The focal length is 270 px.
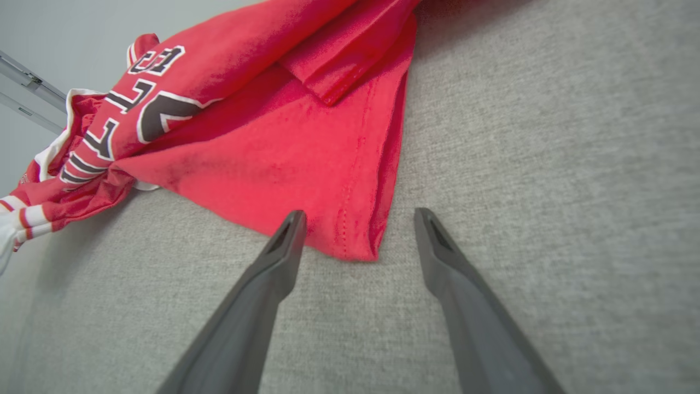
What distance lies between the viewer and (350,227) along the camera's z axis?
4.06 inches

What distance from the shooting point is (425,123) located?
0.116m

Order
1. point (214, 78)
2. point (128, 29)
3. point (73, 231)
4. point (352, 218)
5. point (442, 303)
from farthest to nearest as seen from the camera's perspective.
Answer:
point (128, 29) → point (73, 231) → point (214, 78) → point (352, 218) → point (442, 303)

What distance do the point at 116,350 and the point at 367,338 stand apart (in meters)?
0.155

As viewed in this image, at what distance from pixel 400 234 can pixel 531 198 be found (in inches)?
1.71

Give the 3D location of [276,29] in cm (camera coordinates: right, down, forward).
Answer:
(-3.7, -8.4, 13.4)

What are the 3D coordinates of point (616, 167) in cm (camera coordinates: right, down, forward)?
(8.0, -0.9, 7.8)

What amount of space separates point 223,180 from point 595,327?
15.8cm

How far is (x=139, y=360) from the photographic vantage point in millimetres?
133

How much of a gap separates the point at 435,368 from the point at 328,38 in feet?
0.483

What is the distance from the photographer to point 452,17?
0.138 m

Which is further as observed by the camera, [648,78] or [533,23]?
[533,23]

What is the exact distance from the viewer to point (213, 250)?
14.0 centimetres

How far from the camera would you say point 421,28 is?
0.145 meters

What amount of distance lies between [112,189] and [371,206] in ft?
0.691

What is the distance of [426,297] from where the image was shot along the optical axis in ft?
0.281

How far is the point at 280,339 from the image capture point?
0.333ft

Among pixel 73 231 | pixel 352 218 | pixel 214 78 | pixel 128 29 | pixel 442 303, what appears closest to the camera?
pixel 442 303

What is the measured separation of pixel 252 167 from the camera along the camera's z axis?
0.137 m

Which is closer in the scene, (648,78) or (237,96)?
(648,78)

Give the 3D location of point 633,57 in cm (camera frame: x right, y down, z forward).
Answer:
(10.0, -4.9, 9.0)

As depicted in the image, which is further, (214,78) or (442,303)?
(214,78)
